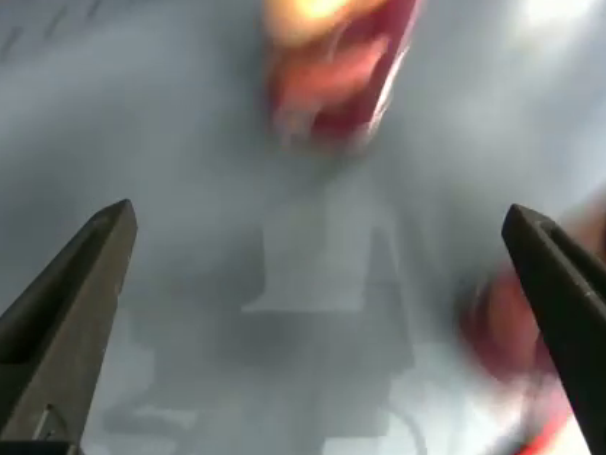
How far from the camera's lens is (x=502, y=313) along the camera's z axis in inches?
7.03

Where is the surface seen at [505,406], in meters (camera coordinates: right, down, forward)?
(0.083, 0.074, 0.197)

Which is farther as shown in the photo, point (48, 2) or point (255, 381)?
point (48, 2)

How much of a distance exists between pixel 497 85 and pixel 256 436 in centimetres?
22.3

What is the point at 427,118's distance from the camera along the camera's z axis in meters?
0.257

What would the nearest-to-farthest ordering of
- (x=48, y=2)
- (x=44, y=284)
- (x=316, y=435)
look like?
(x=44, y=284) → (x=316, y=435) → (x=48, y=2)

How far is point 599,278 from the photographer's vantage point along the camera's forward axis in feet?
0.320

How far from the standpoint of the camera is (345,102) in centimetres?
20.9

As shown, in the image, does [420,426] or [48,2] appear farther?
[48,2]

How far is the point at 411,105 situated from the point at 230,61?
0.341ft

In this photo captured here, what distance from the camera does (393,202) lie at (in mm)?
236

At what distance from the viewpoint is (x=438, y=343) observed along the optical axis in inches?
8.16

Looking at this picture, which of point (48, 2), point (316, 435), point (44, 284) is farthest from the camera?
point (48, 2)

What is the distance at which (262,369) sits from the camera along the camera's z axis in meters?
0.199

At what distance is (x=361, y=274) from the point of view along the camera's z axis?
22.0cm

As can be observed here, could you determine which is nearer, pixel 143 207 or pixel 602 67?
pixel 143 207

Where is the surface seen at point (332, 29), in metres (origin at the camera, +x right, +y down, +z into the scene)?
(0.010, -0.072, 0.174)

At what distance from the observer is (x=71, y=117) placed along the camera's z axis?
0.813 ft

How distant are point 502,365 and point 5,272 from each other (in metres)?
0.219

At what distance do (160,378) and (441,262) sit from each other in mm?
135

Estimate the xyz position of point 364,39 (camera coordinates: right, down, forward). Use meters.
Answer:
(0.023, -0.070, 0.181)

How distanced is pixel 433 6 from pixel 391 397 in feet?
0.761
